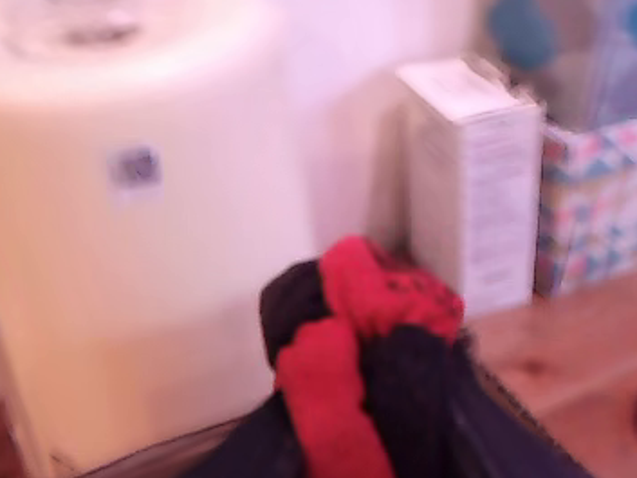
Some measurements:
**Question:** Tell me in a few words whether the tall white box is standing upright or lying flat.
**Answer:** Standing upright

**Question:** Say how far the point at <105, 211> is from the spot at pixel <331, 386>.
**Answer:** ~0.203 metres.

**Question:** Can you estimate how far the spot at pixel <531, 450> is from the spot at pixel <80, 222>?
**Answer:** ~0.225 metres.

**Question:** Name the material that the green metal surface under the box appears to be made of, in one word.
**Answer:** Wood

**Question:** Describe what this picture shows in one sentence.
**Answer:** A blurry view of red and black gripper fingers in front of a large cream rounded object, with a white box and a colourful patterned item to the right on a wooden surface.

